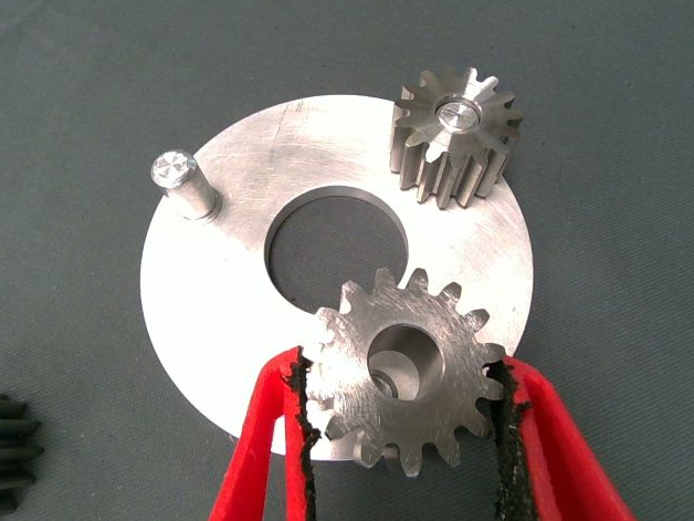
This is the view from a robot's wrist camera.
Which is farther out, the spot at (559, 498) or the carrier plate at (217, 314)?
The carrier plate at (217, 314).
State how much farther from the camera the spot at (542, 248) is than the bare pin at (177, 176).
2.3 centimetres.
the camera and the spot at (619, 59) more than 30 centimetres apart?
No.
Is it more than 19 centimetres from the camera to the spot at (468, 231)?
No.
For this image, is the spot at (557, 290) less than 20 centimetres away from the camera?
Yes.
how far is it the bare pin at (177, 176) to the spot at (179, 325)
4.7 centimetres.
Give me the depth of the spot at (179, 325).
13.8 centimetres.
